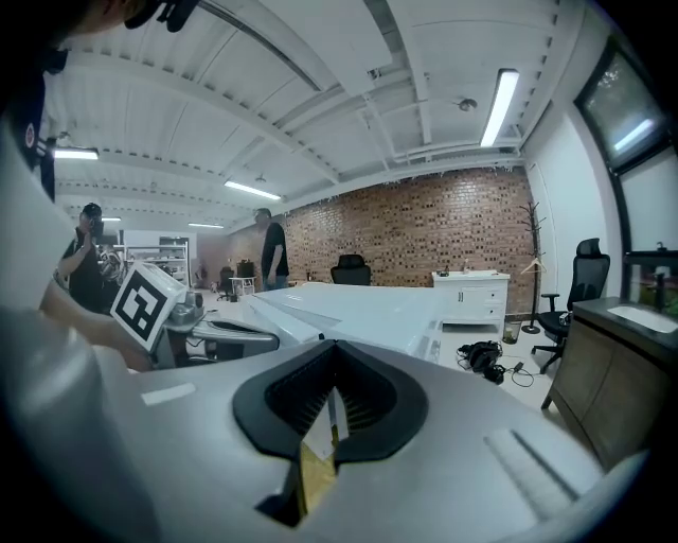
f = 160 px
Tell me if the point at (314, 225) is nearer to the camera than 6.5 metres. Yes
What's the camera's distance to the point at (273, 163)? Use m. 2.533
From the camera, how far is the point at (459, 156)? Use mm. 1967
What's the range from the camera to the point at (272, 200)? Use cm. 413.0
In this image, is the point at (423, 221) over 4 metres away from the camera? No
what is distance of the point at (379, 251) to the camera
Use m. 2.799
